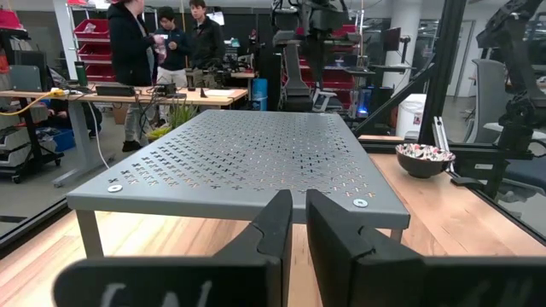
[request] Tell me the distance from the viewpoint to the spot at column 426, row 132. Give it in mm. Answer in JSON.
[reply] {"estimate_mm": 733}
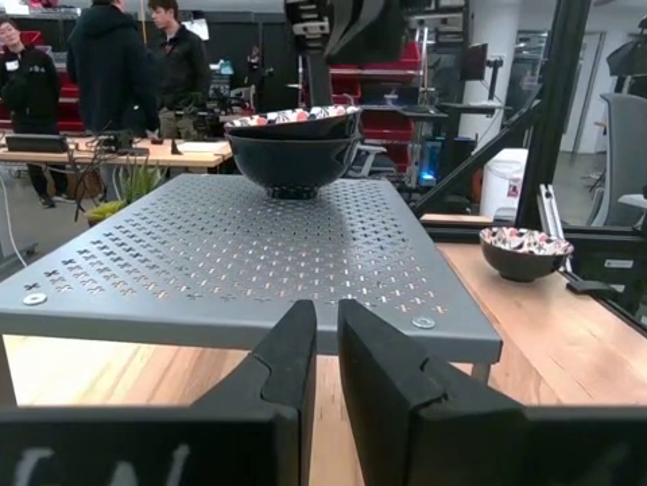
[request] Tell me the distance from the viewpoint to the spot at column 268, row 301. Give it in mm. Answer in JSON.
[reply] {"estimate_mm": 198}
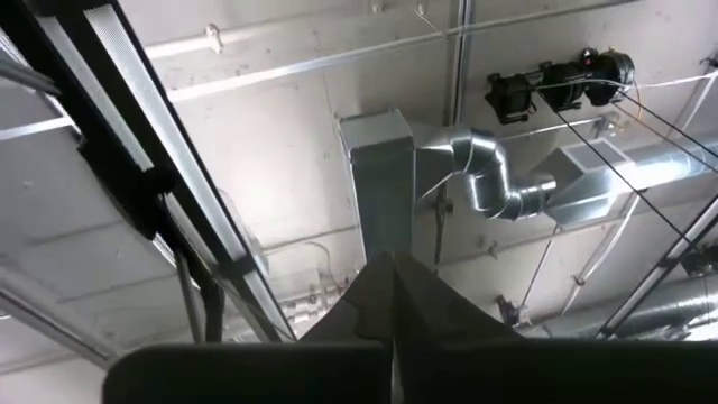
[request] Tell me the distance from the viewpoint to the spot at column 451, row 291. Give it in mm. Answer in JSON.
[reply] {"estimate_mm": 77}
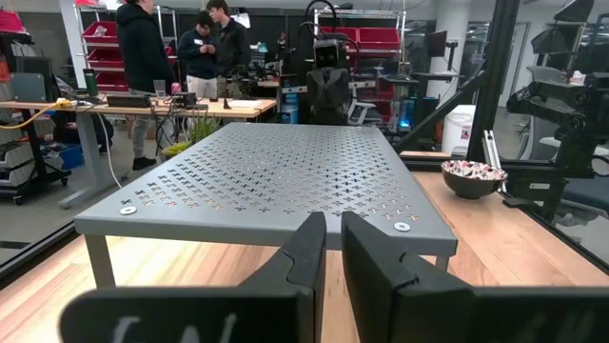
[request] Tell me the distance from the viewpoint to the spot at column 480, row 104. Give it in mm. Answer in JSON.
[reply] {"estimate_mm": 700}
